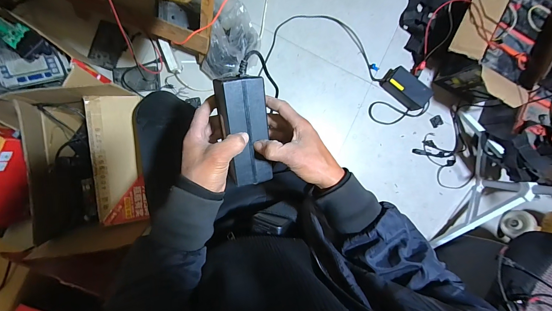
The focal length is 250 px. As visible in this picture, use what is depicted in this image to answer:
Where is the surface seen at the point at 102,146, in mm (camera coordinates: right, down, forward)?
(-409, -21, 588)

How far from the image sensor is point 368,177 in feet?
3.237

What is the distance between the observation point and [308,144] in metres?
0.344

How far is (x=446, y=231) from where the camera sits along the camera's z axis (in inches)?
39.66

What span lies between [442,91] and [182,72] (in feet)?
3.236

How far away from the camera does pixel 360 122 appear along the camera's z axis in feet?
3.207

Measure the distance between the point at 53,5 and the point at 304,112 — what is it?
0.931 m

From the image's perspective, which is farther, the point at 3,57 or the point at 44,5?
the point at 44,5

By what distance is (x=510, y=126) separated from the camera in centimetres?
90.2

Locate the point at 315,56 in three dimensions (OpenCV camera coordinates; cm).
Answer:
(14.7, -37.0, 95.7)

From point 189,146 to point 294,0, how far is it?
84.9 centimetres

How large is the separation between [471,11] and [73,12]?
1.304 meters

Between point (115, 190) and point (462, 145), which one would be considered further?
point (462, 145)

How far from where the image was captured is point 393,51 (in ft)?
3.208

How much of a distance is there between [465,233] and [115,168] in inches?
45.01

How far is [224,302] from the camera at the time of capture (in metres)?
0.271

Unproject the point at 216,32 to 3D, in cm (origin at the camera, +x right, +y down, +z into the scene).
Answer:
(-18.9, -38.8, 79.7)

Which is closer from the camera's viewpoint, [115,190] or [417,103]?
[115,190]

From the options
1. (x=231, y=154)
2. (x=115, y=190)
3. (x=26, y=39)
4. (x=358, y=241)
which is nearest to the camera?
(x=231, y=154)

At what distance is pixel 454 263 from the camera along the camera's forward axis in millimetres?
958

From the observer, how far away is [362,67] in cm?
96.6

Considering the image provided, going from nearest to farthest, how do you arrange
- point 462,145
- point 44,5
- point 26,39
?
point 26,39
point 44,5
point 462,145

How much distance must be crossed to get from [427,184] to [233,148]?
96.2 cm
